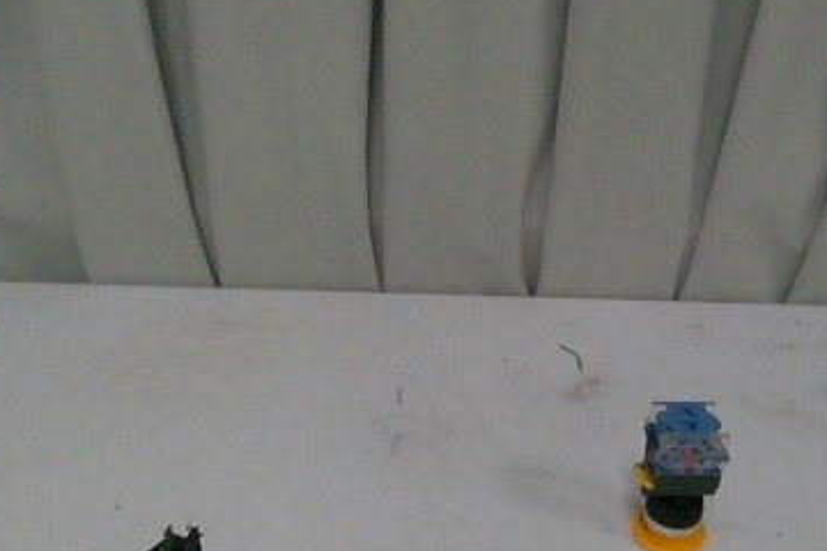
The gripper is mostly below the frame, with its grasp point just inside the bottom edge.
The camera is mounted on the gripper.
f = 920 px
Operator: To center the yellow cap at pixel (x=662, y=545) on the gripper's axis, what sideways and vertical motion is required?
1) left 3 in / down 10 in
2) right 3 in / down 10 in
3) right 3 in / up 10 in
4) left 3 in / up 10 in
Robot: 2) right 3 in / down 10 in
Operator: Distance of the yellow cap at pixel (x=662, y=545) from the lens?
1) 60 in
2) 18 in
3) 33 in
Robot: 2) 18 in
